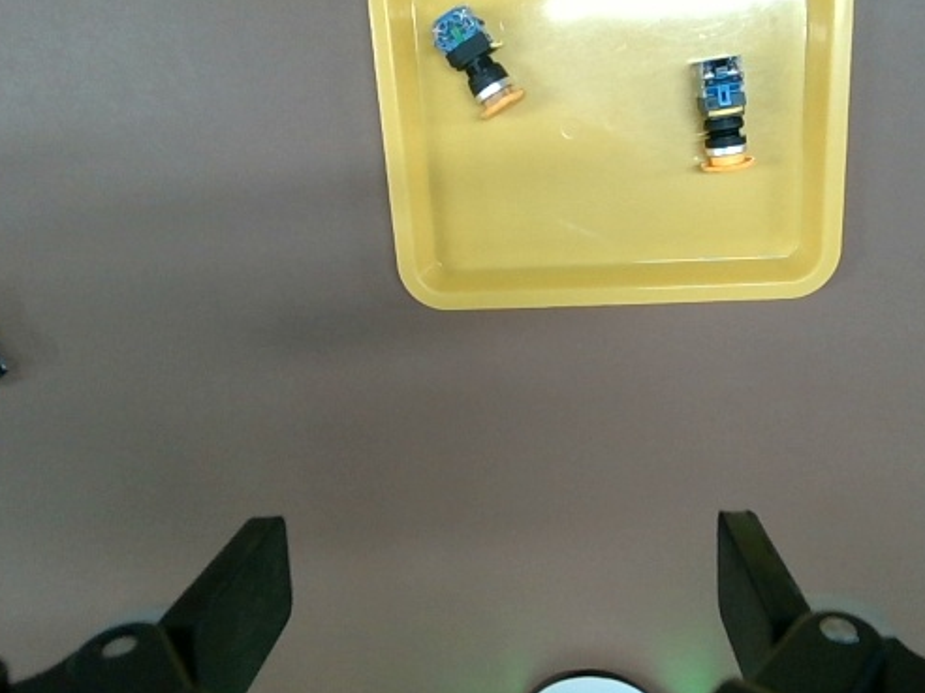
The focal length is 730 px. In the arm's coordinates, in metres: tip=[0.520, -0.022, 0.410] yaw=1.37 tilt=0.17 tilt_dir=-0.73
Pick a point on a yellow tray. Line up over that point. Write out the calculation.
Yellow tray: pixel (566, 201)
Spot straight below the gripper: (576, 202)
Error right in the picture ≈ -0.008 m
Error up in the picture ≈ 0.000 m
Picture right, in the arm's axes = (cos(yaw), sin(yaw)) = (cos(1.37), sin(1.37)) = (0.199, 0.980)
Picture up, in the arm's axes = (-sin(yaw), cos(yaw)) = (-0.980, 0.199)
Move = error right × picture right + error up × picture up = -0.008 × (0.199, 0.980) + 0.000 × (-0.980, 0.199) = (-0.002, -0.008) m
Target = tip + move = (0.520, -0.022) + (-0.002, -0.008) = (0.518, -0.030) m
Length of the move = √((-0.002)² + (-0.008)²) = 0.008 m
Lined up to begin with (within 0.02 m)? 0.008 < 0.02, so yes
